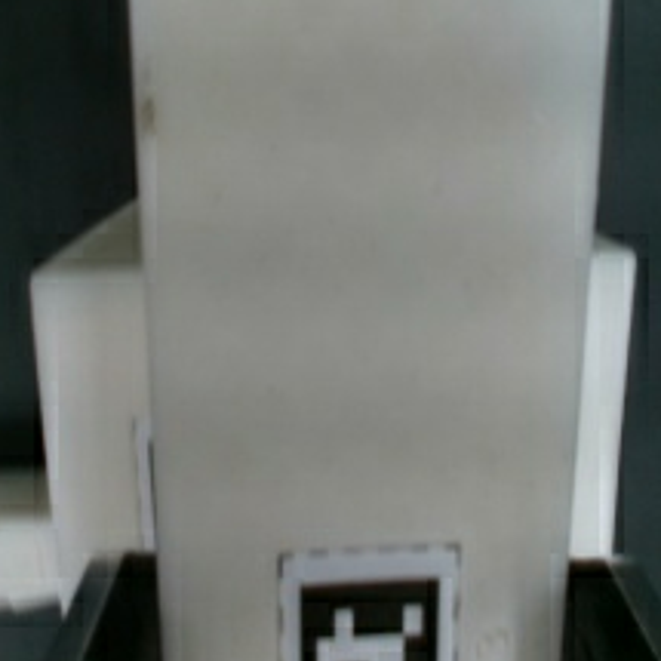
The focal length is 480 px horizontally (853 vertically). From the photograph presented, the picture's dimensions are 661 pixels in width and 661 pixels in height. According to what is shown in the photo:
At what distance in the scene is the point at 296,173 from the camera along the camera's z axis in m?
0.067

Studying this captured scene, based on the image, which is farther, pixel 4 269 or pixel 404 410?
pixel 4 269

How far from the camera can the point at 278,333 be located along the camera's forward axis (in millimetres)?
69

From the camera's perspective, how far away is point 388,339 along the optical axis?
70mm

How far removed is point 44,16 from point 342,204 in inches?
7.84

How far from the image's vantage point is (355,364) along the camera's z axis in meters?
0.070

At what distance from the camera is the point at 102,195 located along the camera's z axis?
0.220 metres

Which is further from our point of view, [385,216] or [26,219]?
[26,219]

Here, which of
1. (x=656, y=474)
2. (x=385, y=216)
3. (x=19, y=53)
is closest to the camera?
(x=385, y=216)

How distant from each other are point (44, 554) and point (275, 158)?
19.3 cm

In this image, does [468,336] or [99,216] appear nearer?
[468,336]

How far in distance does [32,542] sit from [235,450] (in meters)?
0.180

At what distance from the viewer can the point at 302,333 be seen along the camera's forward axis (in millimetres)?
69

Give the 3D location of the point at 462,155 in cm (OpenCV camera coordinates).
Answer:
(1.8, -1.4, 6.8)

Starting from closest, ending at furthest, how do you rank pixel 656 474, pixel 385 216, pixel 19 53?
pixel 385 216 < pixel 19 53 < pixel 656 474

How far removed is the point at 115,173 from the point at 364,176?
18.5 cm

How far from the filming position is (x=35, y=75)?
0.212m

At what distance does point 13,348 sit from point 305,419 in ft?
0.696

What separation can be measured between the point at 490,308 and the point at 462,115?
0.053 feet

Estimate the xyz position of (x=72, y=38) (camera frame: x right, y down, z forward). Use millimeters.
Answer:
(-111, -71, 211)

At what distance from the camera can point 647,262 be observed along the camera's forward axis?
9.51 inches

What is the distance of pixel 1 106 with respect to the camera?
21.3 centimetres

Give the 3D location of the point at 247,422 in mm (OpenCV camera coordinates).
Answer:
(-12, 8, 71)
